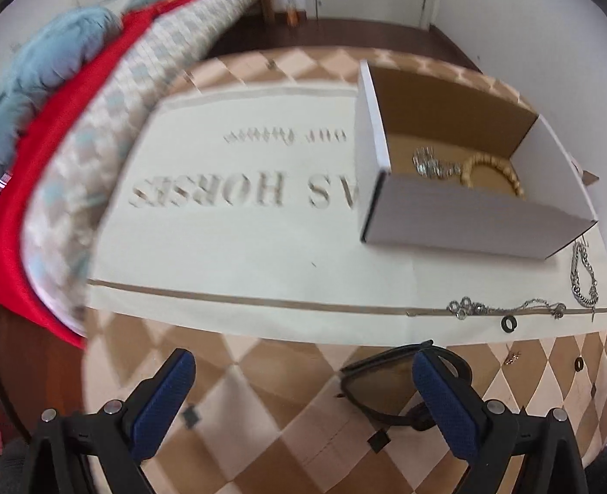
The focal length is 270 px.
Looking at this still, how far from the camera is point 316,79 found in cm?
26.5

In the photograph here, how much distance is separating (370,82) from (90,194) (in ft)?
1.053

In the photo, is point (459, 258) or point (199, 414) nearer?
point (199, 414)

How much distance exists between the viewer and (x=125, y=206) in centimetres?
20.4

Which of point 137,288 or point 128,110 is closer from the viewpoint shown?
point 137,288

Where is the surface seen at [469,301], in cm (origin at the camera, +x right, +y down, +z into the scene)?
(11.4, 3.5, 15.5)

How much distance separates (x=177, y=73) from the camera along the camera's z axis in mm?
380

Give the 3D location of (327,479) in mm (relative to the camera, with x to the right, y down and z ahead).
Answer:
(15, 138, 113)

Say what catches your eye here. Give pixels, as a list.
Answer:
- black band [392, 388]

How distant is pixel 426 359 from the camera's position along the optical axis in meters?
0.095

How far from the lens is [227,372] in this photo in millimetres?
144

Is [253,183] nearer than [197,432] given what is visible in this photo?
No

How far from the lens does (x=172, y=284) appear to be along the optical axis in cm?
17.0

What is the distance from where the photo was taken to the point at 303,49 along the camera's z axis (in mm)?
305

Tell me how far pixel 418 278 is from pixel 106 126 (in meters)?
0.413

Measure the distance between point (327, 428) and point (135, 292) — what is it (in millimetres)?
163

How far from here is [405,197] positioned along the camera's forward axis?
12.4 cm

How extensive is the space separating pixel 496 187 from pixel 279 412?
9.93 inches
